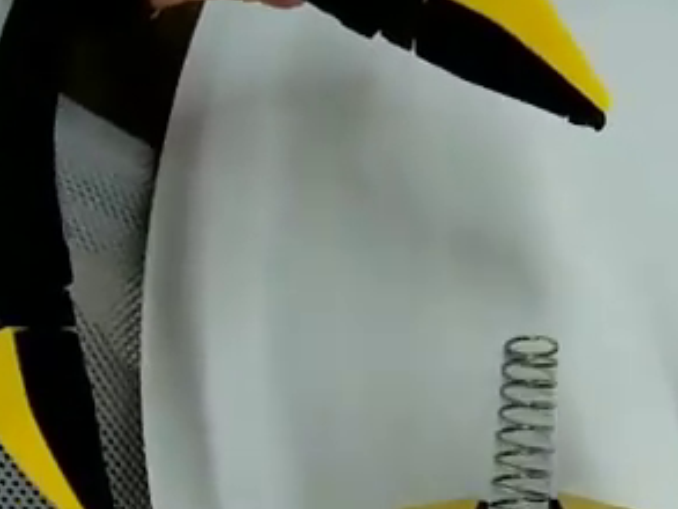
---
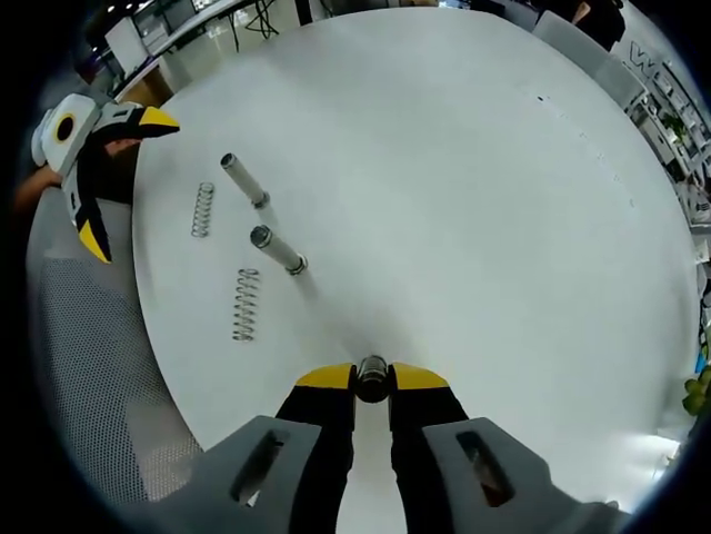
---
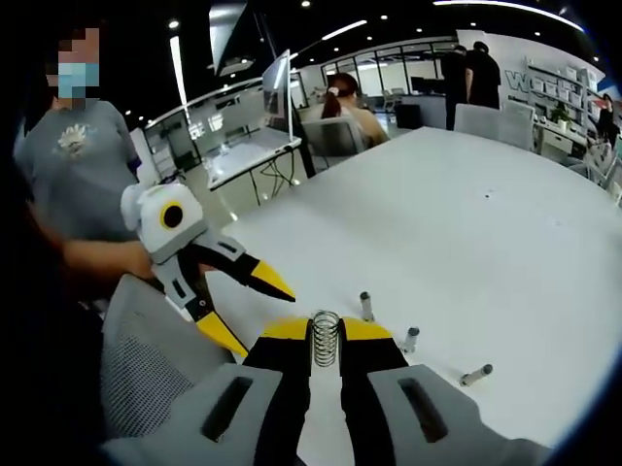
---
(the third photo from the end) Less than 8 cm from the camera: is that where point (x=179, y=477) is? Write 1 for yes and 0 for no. 0
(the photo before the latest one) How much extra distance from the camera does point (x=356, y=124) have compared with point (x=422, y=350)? 5.6 cm.
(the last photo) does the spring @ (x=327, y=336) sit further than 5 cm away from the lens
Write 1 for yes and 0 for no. 1
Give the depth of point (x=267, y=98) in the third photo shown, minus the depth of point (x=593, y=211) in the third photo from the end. 45.6 cm.
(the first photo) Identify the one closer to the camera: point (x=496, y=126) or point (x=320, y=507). Point (x=320, y=507).
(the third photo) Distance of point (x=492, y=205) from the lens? 34.7 cm.
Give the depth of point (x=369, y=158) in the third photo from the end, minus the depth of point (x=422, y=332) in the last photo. -3.1 cm.
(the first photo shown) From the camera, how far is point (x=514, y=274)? 14.4 cm.
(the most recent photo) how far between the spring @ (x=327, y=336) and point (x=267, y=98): 74.1 cm.
